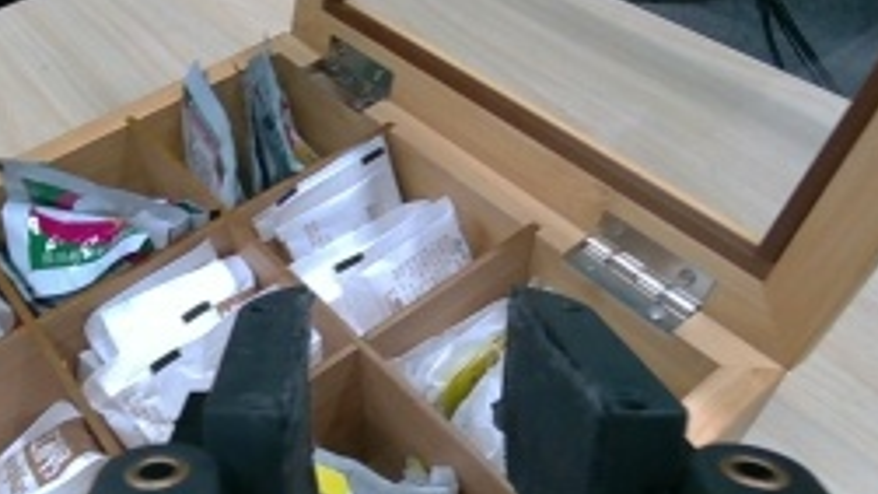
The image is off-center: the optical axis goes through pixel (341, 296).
The camera defines the axes x right, y down, z forward. What's the position of the hinge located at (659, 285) relative to it in centimeters?
(9.2, -0.3, 22.0)
